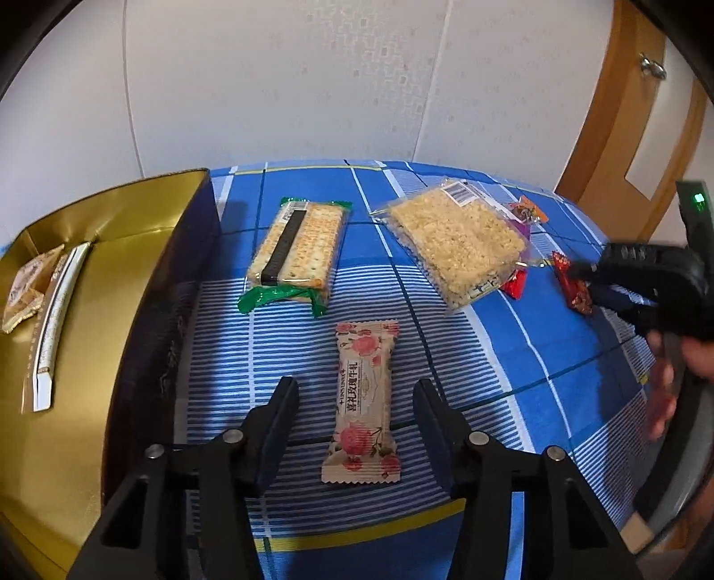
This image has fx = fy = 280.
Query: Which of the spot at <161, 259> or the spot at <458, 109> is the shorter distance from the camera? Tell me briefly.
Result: The nearer one is the spot at <161, 259>.
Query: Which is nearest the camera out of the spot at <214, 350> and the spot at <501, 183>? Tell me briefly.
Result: That would be the spot at <214, 350>.
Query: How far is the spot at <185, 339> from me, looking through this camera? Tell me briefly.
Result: It's roughly 13.1 centimeters from the lens.
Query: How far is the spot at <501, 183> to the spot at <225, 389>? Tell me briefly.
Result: Estimated: 40.8 centimeters.
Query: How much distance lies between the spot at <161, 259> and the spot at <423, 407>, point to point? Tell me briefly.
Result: Straight line: 12.7 centimeters.
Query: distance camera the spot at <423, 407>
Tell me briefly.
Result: Looks like 10.1 centimeters.
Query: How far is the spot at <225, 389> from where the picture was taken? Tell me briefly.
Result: It's roughly 11.9 centimeters from the lens.
